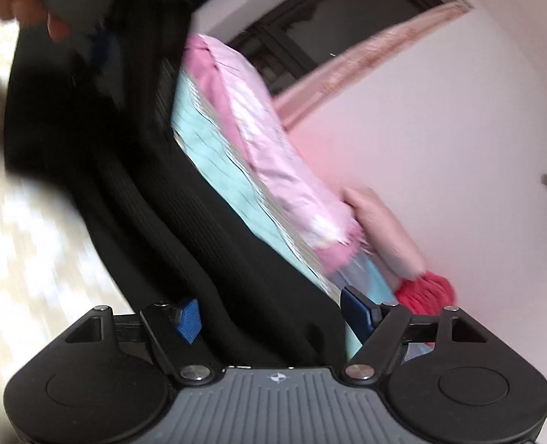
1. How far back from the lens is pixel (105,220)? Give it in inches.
roughly 5.0 inches
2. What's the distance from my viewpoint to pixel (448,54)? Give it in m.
roughly 1.113 meters
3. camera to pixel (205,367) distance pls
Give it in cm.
roughly 5.9 centimeters
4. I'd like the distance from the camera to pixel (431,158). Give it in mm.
roughly 1198 millimeters
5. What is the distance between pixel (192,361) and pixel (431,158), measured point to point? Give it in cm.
roughly 143.1 centimeters
